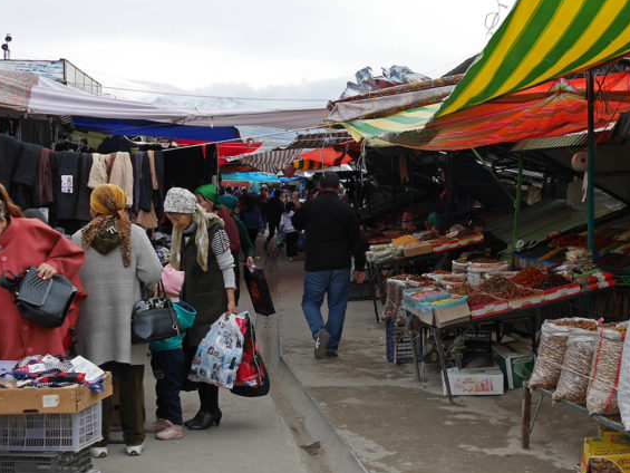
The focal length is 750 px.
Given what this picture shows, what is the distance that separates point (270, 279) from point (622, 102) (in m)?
10.7

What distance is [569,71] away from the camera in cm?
496

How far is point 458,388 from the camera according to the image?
699 centimetres

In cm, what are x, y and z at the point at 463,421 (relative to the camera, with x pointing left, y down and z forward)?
(-123, 153, 619)

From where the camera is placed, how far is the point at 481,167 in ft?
49.5

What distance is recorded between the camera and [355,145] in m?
16.3

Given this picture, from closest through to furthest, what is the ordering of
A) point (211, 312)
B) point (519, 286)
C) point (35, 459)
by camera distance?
point (35, 459) → point (211, 312) → point (519, 286)

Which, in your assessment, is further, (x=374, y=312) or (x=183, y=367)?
(x=374, y=312)

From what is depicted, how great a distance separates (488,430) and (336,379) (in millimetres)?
2205

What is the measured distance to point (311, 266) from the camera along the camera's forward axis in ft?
27.7

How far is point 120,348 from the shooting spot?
17.2 ft

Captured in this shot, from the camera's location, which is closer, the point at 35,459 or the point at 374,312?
the point at 35,459

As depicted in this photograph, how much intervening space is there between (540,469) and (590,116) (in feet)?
12.8

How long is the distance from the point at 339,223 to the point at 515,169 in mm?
6957

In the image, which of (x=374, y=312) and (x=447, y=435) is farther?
(x=374, y=312)

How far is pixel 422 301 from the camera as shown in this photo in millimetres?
7066

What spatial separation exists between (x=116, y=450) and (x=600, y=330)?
351 cm

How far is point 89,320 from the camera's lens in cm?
525

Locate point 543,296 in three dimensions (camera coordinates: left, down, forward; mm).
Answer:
(-2130, 559, 6863)

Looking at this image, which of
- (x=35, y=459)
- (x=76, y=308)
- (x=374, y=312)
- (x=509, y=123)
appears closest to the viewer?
(x=35, y=459)

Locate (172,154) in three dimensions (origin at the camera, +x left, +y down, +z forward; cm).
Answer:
(164, -95, 898)

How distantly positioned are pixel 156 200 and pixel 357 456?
4.25 m

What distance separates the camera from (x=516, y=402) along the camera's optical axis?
22.0 ft
